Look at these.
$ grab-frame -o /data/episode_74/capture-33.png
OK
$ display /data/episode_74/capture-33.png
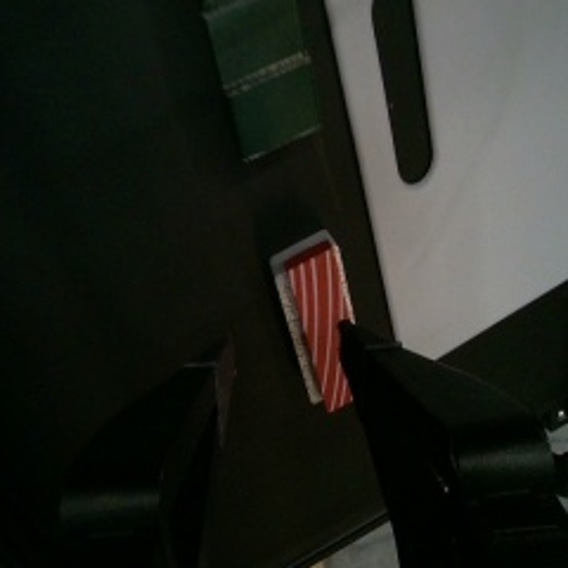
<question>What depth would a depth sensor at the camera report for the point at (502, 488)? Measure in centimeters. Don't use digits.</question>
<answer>Seven centimetres.</answer>
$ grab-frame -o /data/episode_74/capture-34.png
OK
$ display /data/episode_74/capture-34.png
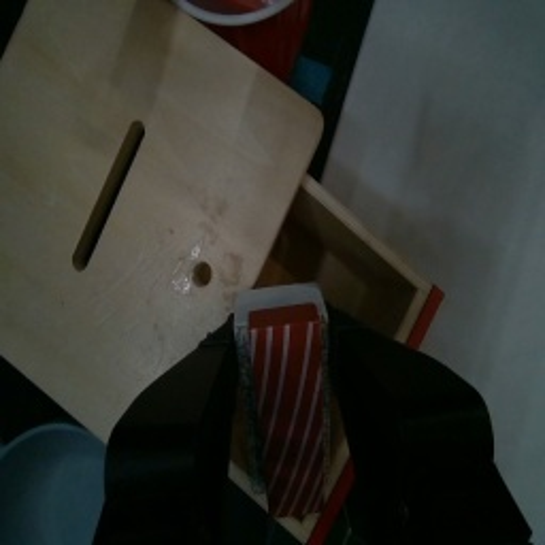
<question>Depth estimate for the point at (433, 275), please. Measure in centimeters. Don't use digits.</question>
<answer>Twenty-five centimetres.</answer>
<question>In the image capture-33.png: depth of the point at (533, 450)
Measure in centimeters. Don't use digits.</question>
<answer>Seven centimetres.</answer>
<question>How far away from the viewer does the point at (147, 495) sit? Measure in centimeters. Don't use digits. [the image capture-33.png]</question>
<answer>Seven centimetres.</answer>
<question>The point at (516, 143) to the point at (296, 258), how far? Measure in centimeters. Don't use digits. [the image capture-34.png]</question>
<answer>Eighteen centimetres.</answer>
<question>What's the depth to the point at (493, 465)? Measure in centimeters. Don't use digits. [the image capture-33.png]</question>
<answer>Seven centimetres.</answer>
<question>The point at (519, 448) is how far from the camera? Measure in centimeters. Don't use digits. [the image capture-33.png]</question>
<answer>Seven centimetres.</answer>
